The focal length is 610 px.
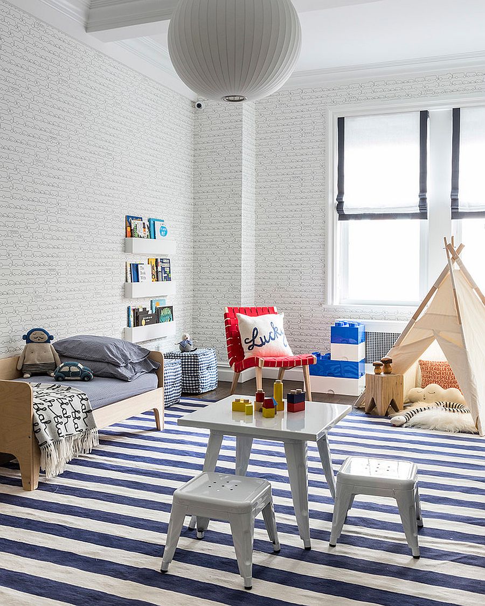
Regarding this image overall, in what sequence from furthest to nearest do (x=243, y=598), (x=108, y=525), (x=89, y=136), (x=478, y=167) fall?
(x=478, y=167)
(x=89, y=136)
(x=108, y=525)
(x=243, y=598)

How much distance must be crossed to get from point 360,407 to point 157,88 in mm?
3449

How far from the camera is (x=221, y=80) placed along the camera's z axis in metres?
2.30

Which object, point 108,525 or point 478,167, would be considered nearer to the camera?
point 108,525

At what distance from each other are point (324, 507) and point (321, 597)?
84 centimetres

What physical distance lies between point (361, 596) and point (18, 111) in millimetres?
3525

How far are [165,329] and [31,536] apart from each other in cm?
330

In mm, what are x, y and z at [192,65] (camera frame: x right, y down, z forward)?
(-188, -883, 2275)

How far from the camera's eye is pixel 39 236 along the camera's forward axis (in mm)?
4250

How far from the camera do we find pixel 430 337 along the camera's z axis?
4.79 meters

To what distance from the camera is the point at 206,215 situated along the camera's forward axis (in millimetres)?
6402

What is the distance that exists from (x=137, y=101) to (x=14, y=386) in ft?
10.4

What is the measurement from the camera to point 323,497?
3.08m

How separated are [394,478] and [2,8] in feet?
11.9

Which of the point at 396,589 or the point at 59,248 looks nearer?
the point at 396,589

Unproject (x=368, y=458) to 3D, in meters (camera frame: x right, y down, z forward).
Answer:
(0.56, 0.70, 2.73)

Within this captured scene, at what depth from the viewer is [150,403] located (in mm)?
4250

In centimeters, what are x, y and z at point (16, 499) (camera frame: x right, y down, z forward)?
(-112, 98, 304)

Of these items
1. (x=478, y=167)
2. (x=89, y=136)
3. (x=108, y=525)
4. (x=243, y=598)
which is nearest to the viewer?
(x=243, y=598)

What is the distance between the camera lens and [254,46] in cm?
220

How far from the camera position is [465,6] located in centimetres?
460

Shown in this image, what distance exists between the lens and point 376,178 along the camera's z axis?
6051mm

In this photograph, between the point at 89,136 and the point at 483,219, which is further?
the point at 483,219
